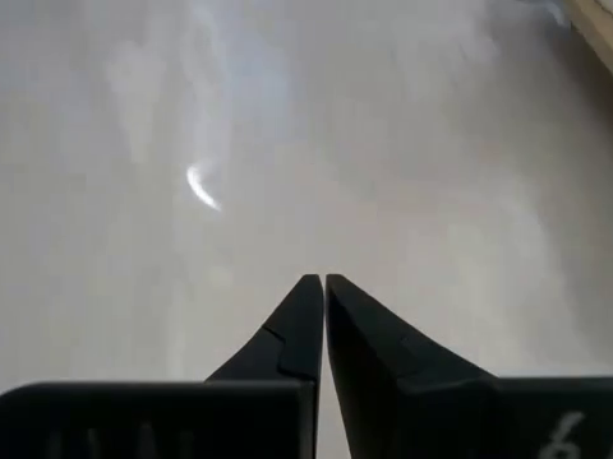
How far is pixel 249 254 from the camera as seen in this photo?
0.243 m

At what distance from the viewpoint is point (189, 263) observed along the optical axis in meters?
0.235

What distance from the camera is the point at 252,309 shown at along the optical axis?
0.226 metres

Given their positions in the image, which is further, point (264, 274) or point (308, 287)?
point (264, 274)

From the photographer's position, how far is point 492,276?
0.256 meters

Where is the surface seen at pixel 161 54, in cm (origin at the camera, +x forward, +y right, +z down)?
(32.2, -11.4, -13.8)

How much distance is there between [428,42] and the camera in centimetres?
37.0

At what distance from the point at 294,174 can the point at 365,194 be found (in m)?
0.049

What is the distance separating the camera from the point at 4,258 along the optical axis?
22.3 cm

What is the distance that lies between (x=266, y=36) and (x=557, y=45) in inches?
10.70

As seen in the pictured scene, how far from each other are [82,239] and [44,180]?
0.052 m

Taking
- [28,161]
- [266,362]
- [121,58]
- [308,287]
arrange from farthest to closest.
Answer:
[121,58], [28,161], [308,287], [266,362]

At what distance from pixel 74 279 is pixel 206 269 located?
71mm

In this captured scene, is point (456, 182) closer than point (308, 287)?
No

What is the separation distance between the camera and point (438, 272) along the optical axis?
0.830 ft

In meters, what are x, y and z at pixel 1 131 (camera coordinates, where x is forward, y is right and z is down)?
(0.266, -0.202, -0.065)

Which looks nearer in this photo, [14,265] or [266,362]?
[266,362]

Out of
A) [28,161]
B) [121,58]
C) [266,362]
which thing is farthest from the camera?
[121,58]

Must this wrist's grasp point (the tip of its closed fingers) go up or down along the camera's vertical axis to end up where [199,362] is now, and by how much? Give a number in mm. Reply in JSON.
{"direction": "down", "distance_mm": 49}

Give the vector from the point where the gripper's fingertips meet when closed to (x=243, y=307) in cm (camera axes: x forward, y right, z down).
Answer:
(11.7, -4.2, 2.4)

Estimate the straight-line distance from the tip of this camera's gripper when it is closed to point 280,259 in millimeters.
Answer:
136

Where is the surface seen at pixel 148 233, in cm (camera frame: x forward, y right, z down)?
(24.1, -9.3, 0.3)

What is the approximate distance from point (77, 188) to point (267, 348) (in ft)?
0.768

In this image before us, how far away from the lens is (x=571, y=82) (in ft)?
1.198

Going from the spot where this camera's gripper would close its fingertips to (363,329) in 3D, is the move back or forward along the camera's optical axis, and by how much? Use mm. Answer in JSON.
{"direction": "back", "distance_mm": 35}

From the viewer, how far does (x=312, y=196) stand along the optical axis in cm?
26.9

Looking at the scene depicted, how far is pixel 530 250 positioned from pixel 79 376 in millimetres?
270
